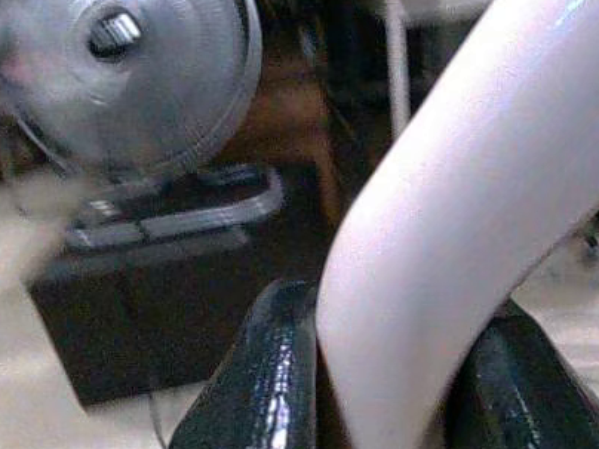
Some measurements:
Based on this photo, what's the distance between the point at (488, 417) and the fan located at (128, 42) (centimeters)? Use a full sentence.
The fan located at (128, 42) lies at a distance from the point at (488, 417) of about 98.6 cm.
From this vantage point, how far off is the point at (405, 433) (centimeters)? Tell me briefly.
The point at (405, 433) sits 7.1 cm from the camera.
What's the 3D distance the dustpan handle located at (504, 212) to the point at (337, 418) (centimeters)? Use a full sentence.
The estimated distance from the point at (337, 418) to the dustpan handle located at (504, 212) is 3.2 cm.
